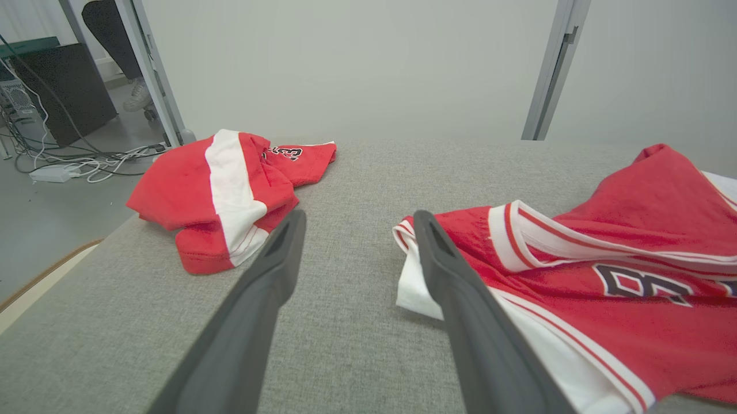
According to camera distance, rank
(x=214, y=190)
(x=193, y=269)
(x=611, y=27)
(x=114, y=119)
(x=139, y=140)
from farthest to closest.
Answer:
(x=114, y=119) → (x=139, y=140) → (x=611, y=27) → (x=214, y=190) → (x=193, y=269)

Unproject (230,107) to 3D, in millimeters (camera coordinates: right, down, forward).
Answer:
(-399, -270, 813)

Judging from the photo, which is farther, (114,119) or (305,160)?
(114,119)

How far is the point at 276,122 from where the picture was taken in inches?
32.09

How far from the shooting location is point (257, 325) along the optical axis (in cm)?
6.5

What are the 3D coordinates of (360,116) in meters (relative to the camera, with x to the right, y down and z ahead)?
(-0.017, -0.225, 0.759)

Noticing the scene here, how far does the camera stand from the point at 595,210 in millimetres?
219

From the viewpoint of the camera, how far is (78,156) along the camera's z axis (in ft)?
4.229

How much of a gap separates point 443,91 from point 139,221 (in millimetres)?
649

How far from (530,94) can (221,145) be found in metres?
0.678

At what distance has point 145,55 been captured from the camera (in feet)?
2.631

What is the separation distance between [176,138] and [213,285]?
986 millimetres

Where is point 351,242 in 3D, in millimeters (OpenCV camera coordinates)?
(-13, 37, 243)

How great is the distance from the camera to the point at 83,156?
130.1 cm

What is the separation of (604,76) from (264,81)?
0.825 metres

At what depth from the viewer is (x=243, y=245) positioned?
9.03 inches

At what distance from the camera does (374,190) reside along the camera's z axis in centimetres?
30.8

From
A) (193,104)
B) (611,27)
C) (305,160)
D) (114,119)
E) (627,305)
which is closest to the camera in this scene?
(627,305)

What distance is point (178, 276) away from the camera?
228mm

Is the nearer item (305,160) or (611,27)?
(305,160)

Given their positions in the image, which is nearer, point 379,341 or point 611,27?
point 379,341

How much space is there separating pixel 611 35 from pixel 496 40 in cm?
23.6

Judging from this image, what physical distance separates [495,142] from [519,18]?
1.228ft
